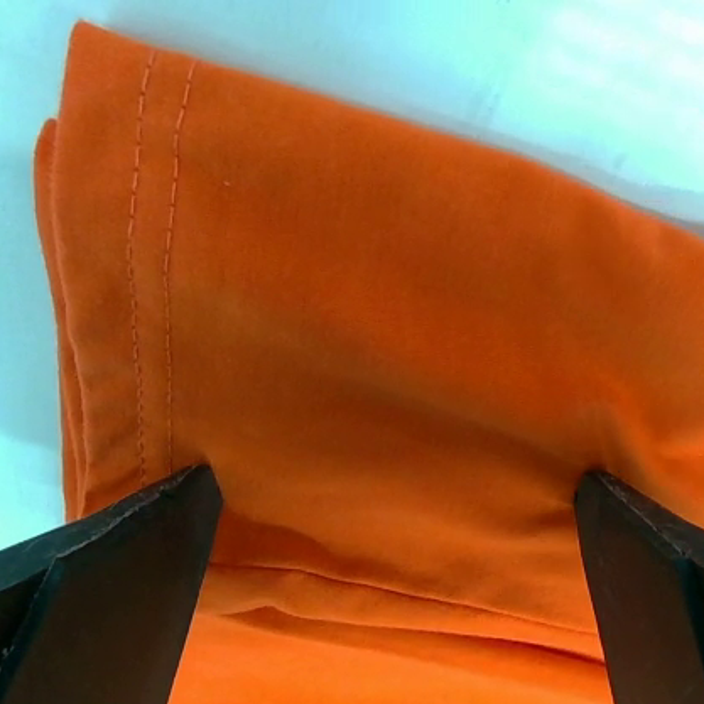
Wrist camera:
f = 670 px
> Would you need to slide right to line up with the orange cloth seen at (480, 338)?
yep
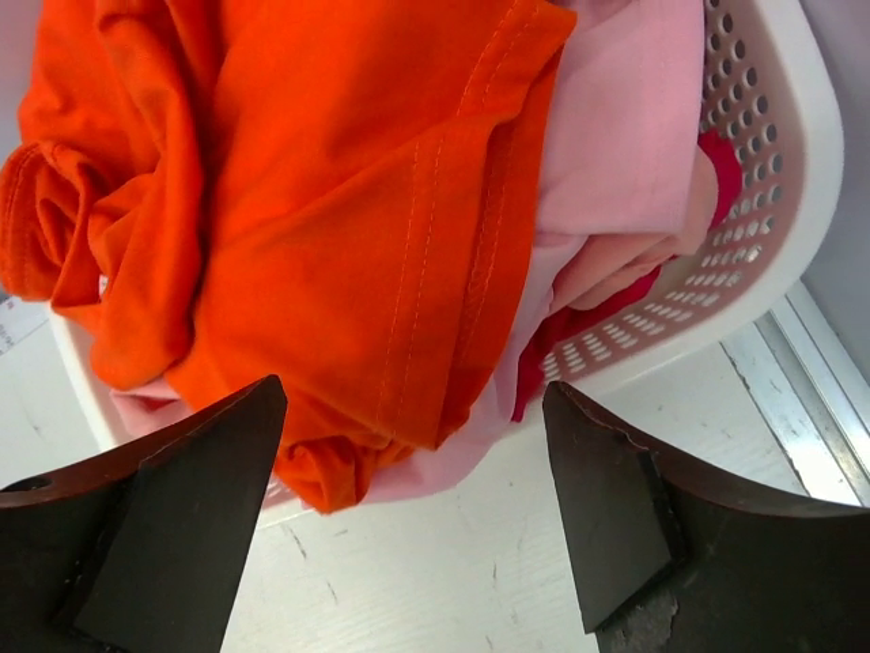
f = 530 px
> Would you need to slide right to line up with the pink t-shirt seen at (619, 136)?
yep
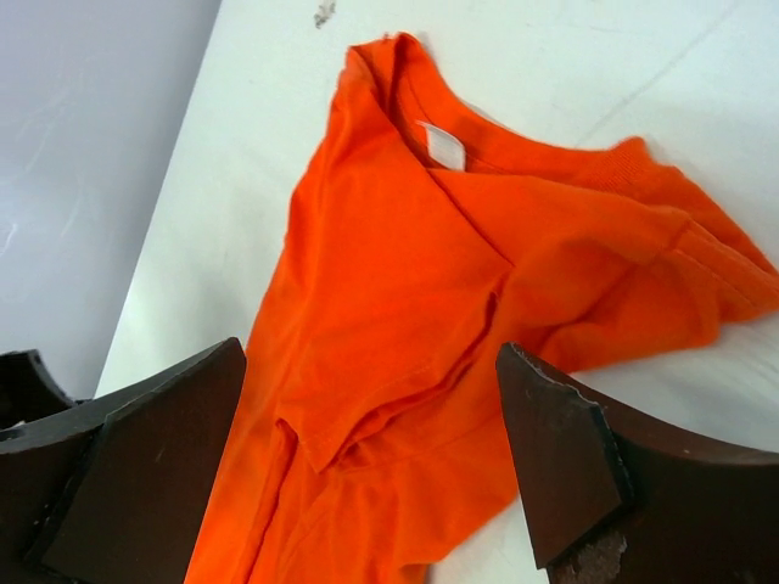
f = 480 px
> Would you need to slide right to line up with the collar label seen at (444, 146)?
yep
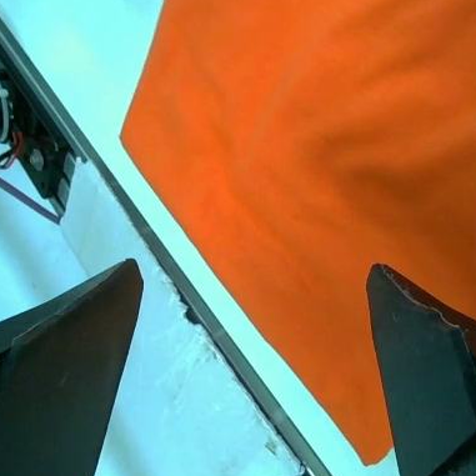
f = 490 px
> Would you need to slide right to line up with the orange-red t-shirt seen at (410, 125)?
yep
